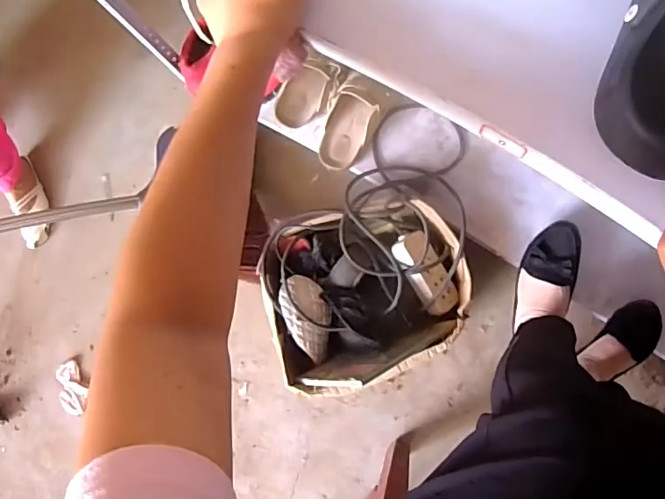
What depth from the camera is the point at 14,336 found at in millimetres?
1206

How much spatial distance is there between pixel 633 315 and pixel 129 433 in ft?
2.556

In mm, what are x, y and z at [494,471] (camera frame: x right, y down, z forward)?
(134, 187, 415)

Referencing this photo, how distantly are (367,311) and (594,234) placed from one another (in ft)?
1.253

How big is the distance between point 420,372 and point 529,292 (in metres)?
0.320

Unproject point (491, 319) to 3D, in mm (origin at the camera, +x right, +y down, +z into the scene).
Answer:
(313, 136, 1028)

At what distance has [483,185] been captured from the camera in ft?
2.820

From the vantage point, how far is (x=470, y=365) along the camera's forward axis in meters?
1.004

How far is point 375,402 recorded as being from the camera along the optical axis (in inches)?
40.32

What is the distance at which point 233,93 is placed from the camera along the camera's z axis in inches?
12.64

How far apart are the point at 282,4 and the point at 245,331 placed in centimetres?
79.7

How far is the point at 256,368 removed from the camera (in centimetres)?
105.8

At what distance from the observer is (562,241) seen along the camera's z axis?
2.547 feet

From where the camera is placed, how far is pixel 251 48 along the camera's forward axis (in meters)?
0.333

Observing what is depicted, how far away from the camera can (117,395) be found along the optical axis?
22.7cm

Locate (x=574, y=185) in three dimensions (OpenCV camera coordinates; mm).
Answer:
(168, -47, 351)
